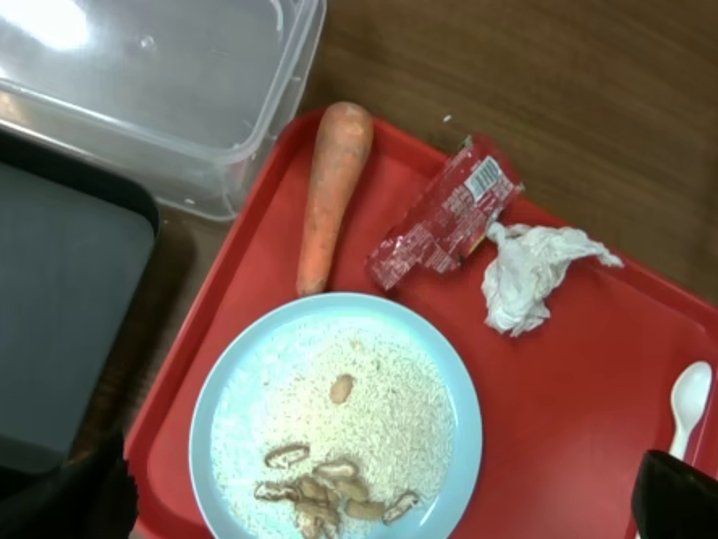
What's the left-right separation from the fingertips to the white tissue located at (539, 250)?
(A) right 108 mm
(B) left 108 mm
(A) right 108 mm
What movement along the gripper's own three axes takes its tips to the carrot located at (345, 128)?
(A) left 24 mm, up 20 mm and forward 271 mm
(B) right 24 mm, up 20 mm and forward 271 mm
(A) left 24 mm, up 20 mm and forward 271 mm
Where does the red wrapper located at (435, 237) sit, left or right, with respect to the gripper?
(A) right
(B) left
(A) right
Does the black tray located at (12, 232) appear on the left or right relative to the tool tip?
(A) right
(B) left
(B) left
